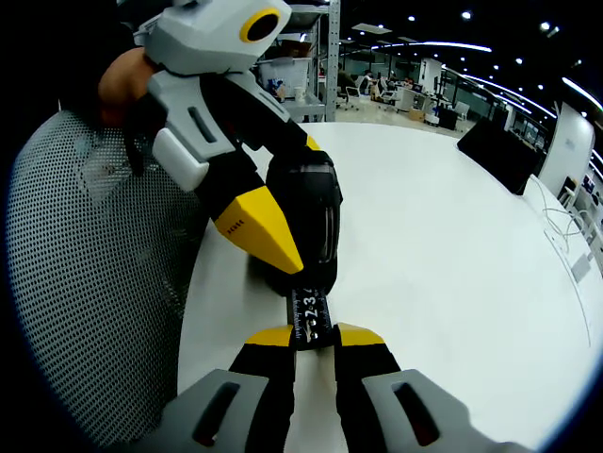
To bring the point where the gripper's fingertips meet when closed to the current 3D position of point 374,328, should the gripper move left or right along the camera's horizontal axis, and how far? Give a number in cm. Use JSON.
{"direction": "right", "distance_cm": 4.1}

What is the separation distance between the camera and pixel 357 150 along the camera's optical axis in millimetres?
327

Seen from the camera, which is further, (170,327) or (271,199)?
(170,327)

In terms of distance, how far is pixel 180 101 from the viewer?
0.061 metres

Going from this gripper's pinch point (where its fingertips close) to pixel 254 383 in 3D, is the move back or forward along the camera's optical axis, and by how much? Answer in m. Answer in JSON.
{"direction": "back", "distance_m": 0.074}

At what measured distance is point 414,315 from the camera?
12.7 centimetres

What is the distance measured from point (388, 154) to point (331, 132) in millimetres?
144

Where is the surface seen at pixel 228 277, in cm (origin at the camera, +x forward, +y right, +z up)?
(15.3, -6.7, -3.8)

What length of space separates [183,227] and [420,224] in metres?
0.255

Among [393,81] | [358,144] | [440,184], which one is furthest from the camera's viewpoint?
[393,81]

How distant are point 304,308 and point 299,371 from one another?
0.140 ft

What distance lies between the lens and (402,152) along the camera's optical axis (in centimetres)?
33.5

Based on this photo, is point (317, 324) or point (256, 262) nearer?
point (317, 324)

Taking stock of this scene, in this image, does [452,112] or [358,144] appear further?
[452,112]

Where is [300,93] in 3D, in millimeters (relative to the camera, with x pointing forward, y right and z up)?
(932, -52, 771)

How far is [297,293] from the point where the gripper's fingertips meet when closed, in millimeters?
24

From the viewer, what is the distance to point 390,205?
219 mm

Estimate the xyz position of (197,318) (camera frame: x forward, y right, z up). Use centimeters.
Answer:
(12.6, -8.6, -6.6)

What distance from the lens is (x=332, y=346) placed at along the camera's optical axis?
114 millimetres

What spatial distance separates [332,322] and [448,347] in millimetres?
94

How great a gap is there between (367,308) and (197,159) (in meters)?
0.138

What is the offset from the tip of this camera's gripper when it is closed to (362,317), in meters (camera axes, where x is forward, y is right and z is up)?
(0.005, 0.034, 0.001)

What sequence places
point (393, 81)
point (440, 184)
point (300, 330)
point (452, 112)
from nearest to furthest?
point (300, 330), point (440, 184), point (452, 112), point (393, 81)

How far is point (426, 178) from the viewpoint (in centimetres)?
26.8

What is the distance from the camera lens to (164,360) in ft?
0.339

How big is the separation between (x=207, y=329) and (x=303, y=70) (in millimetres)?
1204

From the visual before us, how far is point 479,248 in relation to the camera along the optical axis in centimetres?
16.9
